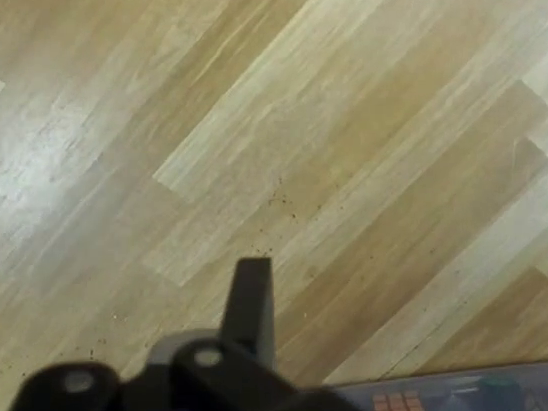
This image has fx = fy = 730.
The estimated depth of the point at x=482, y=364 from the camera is 43.9 centimeters.
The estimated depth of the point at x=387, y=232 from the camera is 39.6 centimeters.
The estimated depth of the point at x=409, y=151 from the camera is 37.7 centimeters.
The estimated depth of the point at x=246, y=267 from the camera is 14.9 centimeters.
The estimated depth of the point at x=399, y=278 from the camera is 40.7 centimeters.
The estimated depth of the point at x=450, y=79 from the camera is 36.1 centimeters.
